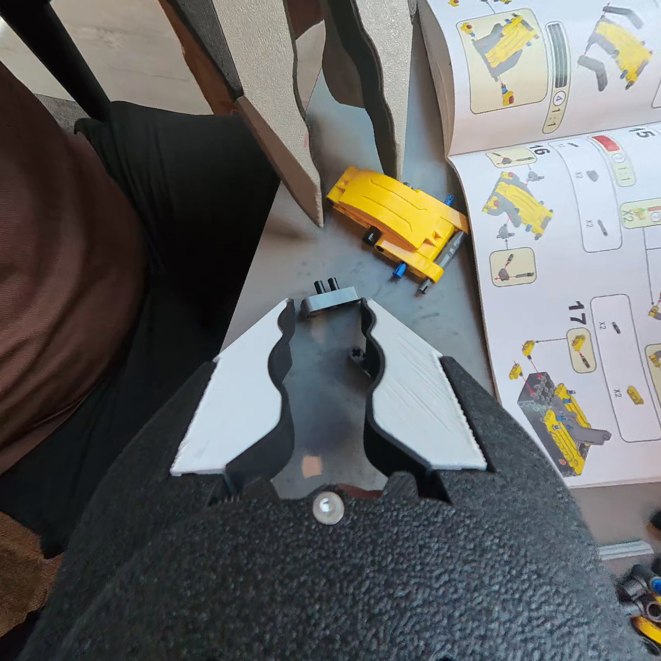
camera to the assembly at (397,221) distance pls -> about 14.4 centimeters
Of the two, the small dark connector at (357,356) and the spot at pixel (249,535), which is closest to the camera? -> the spot at pixel (249,535)
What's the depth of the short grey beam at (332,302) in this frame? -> about 14.3 centimeters
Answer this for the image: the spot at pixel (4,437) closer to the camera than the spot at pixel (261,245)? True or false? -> false
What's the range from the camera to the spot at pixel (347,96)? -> about 15.5 centimeters
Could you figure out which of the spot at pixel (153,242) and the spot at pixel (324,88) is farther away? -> the spot at pixel (153,242)
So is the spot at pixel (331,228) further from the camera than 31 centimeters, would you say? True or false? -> false
